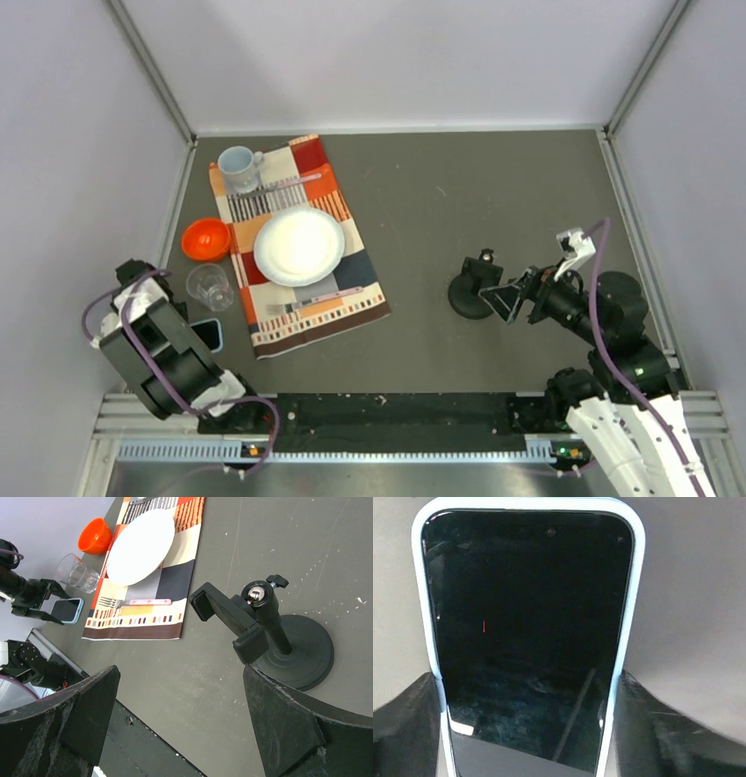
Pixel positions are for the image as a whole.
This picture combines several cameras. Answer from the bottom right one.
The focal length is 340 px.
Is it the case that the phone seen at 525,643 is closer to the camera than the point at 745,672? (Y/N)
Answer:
Y
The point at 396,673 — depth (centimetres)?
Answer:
14.6
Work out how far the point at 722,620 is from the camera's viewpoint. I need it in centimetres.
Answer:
14.2
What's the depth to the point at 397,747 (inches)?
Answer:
3.1
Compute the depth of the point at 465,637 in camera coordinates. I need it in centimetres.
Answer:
12.6
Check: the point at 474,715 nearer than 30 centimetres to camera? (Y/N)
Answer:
Y
